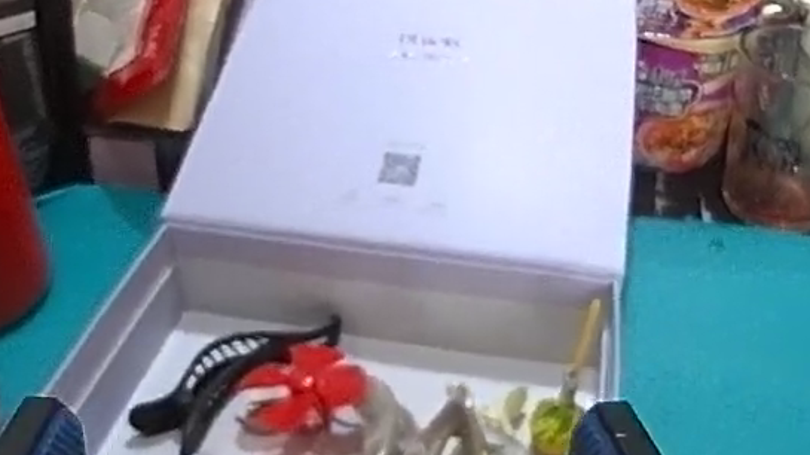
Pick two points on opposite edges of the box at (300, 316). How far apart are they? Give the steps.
True span: about 23.5 cm
Edge pixels: (109, 300), (614, 344)
Span in pixels = sqrt((614 - 109)^2 + (344 - 300)^2) = 507 px
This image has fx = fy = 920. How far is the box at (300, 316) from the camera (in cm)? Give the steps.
Depth = focal length * true span / span in pixels = 920 * 23.5 / 507 = 42.6 cm
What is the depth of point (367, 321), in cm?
44.3
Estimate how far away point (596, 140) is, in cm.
43.6
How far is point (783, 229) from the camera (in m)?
0.504
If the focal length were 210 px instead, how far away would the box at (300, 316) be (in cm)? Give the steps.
Depth = focal length * true span / span in pixels = 210 * 23.5 / 507 = 9.7 cm
